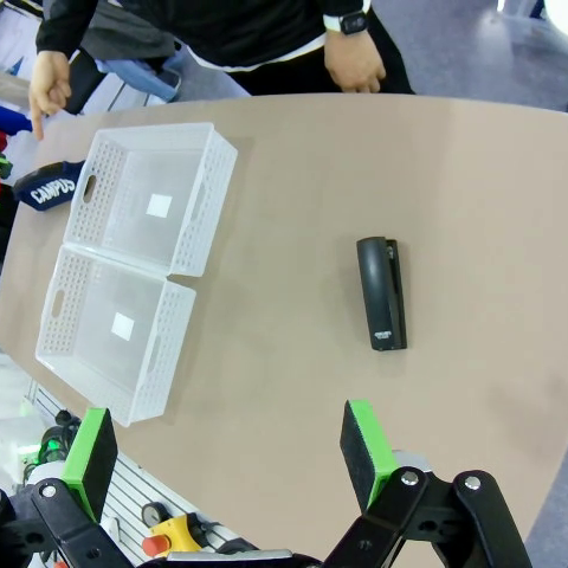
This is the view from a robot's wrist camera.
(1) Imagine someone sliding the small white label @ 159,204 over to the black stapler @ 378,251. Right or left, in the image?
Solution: right
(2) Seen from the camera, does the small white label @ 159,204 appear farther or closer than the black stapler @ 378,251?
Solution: farther
